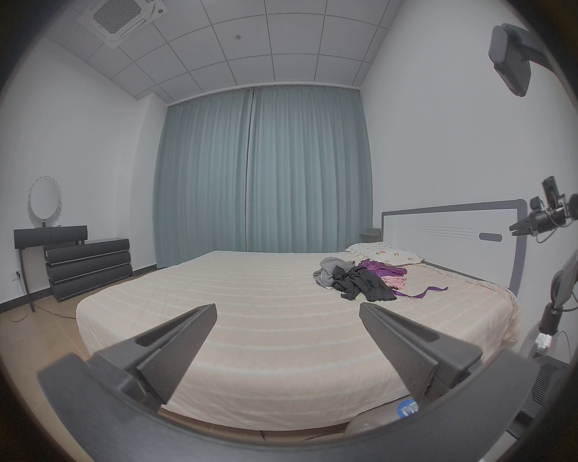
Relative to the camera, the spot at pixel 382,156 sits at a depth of 1.6 m.
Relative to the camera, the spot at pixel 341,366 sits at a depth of 0.3 m.
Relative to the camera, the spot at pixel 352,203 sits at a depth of 2.0 m.
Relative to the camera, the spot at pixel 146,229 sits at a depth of 1.9 m.
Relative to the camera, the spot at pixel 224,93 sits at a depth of 1.9 m.
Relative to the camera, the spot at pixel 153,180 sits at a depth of 2.0 m.
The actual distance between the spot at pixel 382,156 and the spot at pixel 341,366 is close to 2.0 m.
